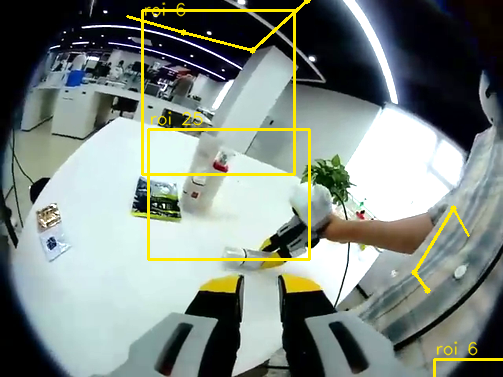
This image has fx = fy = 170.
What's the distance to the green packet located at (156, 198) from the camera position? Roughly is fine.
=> 0.34 m
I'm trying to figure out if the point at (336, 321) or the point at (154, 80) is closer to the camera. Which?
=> The point at (336, 321)
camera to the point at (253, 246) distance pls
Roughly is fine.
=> 0.41 m
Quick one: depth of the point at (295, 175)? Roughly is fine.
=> 2.97 m
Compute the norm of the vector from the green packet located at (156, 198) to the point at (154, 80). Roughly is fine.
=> 4.73 m
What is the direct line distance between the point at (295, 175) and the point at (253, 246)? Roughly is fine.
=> 2.70 m
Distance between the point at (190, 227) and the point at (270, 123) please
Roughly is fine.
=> 3.73 m
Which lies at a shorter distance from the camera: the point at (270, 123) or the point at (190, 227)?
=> The point at (190, 227)
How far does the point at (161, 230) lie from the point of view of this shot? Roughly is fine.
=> 0.28 m
